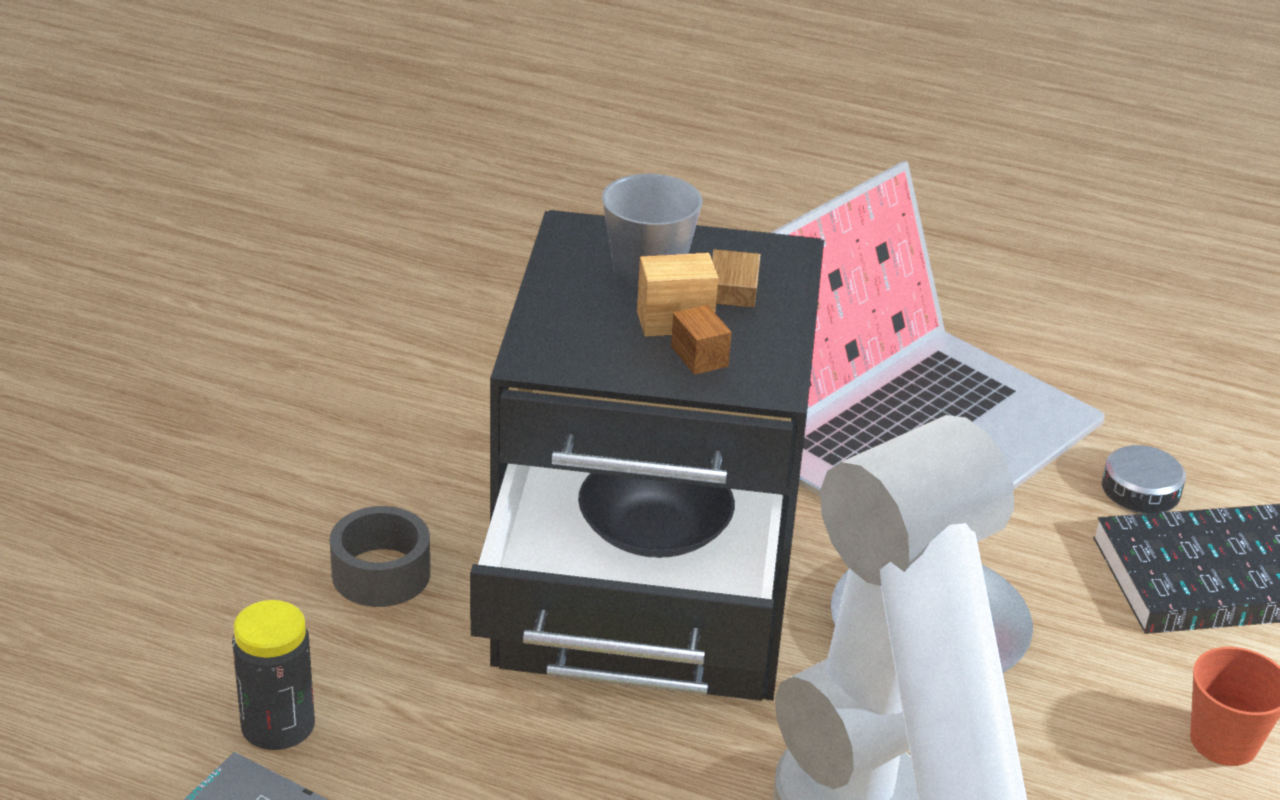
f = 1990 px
Looking at the bowl located at (654, 514) and the can located at (1143, 479), the one further back is the can.
Looking at the cup located at (648, 207) and point (347, 153), the one further back is point (347, 153).
Looking at the block located at (673, 289) and point (856, 409), the one further back is point (856, 409).
Looking at point (401, 694) and point (1009, 409), the one further back is point (1009, 409).
Looking at point (484, 609) and point (805, 661), the one further back is point (805, 661).
The z-distance from the camera to point (796, 494) is 5.7 feet.
Taking depth into account, the can located at (1143, 479) and the block located at (673, 289) are 2.2 feet apart.
A string stretched from the bowl located at (654, 514) to the cup located at (648, 207) would measure 0.9 feet.
